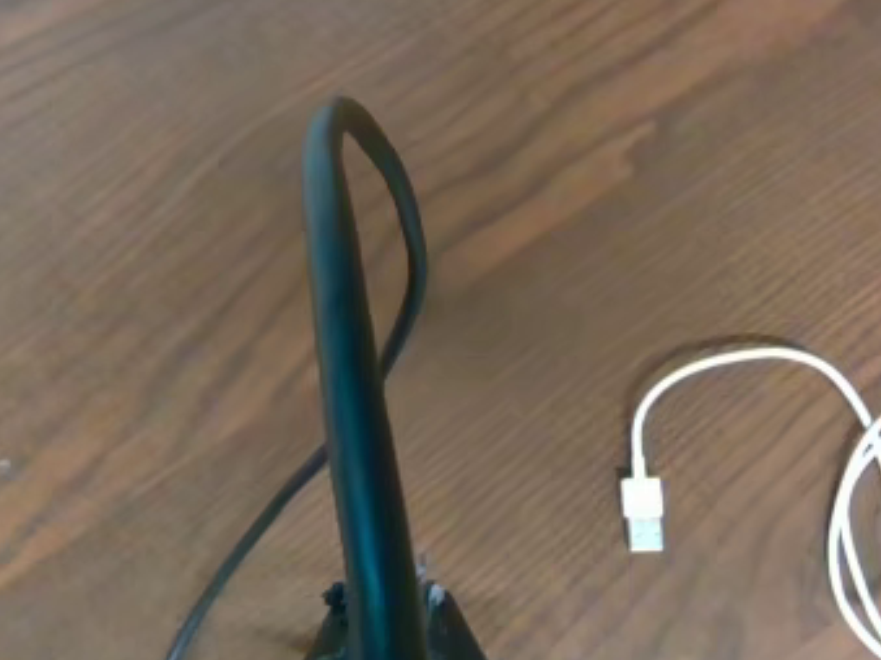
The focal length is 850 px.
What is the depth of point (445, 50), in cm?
38.6
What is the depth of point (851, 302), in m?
0.328
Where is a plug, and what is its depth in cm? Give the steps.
Position in the image: (640, 487)
Endpoints: (643, 476), (643, 552)
Size in pixels = 552 - 476 = 76 px
Actual size ~ 2.7 cm
Depth = focal length * actual size / size in pixels = 850 * 2.7 / 76 = 30.2 cm
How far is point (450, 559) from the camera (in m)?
0.313
